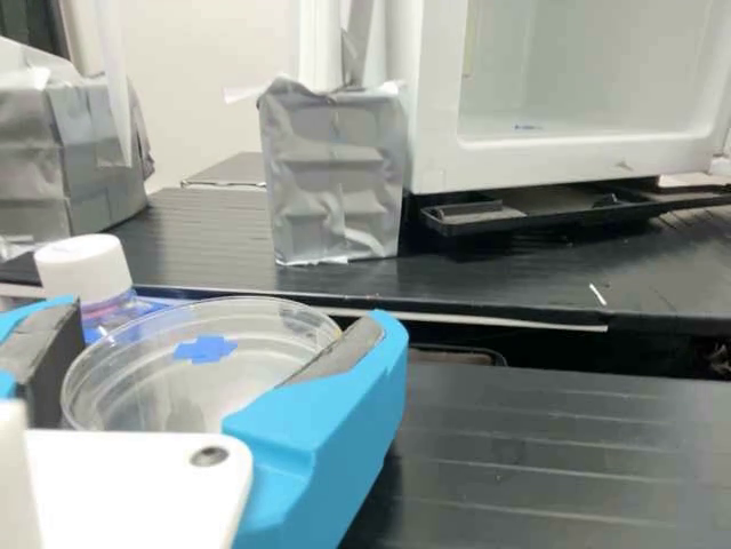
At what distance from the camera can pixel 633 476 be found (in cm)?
15.9

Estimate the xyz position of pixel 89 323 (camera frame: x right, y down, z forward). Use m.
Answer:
(-0.141, 0.025, 0.254)

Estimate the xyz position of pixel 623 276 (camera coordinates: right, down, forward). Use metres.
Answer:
(0.163, 0.001, 0.325)

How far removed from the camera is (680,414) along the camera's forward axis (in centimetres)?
18.7

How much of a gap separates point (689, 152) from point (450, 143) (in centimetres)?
25.2

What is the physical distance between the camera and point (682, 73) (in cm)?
47.1

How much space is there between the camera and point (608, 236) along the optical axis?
39.9 cm

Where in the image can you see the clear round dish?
[161,382]

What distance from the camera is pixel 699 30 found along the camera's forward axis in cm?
45.2

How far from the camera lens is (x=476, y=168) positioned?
374 mm

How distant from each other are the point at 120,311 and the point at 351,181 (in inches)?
6.29

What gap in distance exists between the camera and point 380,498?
15.0 cm

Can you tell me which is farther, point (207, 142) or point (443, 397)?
point (207, 142)

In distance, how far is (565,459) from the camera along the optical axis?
0.544ft

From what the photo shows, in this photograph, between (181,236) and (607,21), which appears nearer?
(181,236)

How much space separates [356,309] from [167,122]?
0.864 m

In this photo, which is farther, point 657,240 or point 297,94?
point 657,240

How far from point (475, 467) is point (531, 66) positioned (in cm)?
62.2
